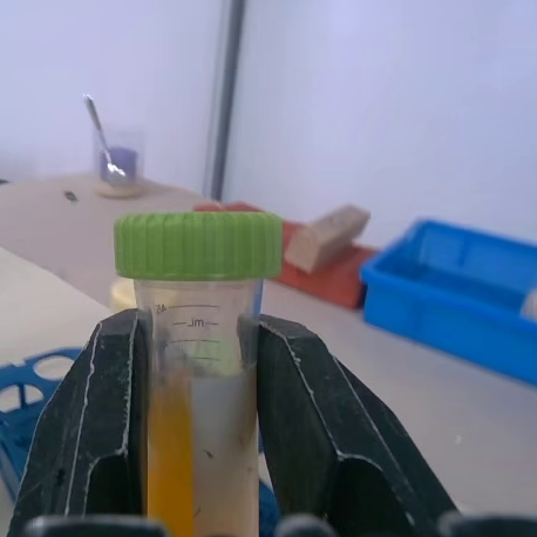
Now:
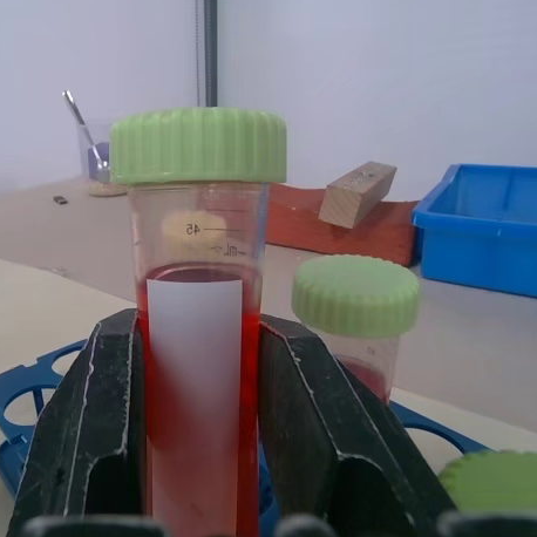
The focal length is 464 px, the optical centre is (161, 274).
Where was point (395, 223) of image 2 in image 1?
[351, 270]
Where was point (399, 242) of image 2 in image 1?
[349, 288]
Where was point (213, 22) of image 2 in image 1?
[238, 39]
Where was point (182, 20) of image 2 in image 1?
[209, 33]
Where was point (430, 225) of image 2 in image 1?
[371, 283]
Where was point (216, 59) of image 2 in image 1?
[236, 73]
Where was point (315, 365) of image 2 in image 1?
on the gripper
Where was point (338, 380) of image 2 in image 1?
on the gripper
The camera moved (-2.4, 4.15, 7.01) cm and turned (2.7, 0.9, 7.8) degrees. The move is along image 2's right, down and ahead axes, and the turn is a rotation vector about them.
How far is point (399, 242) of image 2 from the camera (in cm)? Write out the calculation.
Match in image 1: (349, 288)
Lens distortion: small
With the camera's turn undone = (349, 288) rotated by (-2.7, -0.9, -7.8) degrees = (342, 285)
Disparity in x = 342 - 399 = -57 px
Pixels from centre = 342 - 161 = 181 px
Depth = (focal length · move right - pixels from centre · move ahead) / disparity = (464 · (-2.4) - 181 · 7.01) / (-57) = (-1113.6 - 1268.81) / (-57) = -2382.41 / (-57) = 41.8 cm
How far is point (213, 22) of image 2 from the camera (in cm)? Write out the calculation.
Match in image 1: (238, 39)
Lens distortion: small
With the camera's turn undone = (238, 39) rotated by (-2.7, -0.9, -7.8) degrees = (199, 59)
Disparity in y = 59 - 22 = 37 px
Pixels from centre = 59 - 274 = -215 px
Depth = (focal length · move down - pixels from centre · move ahead) / disparity = (464 · 4.15 - (-215) · 7.01) / 37 = (1925.6 - (-1507.15)) / 37 = 3432.75 / 37 = 92.8 cm
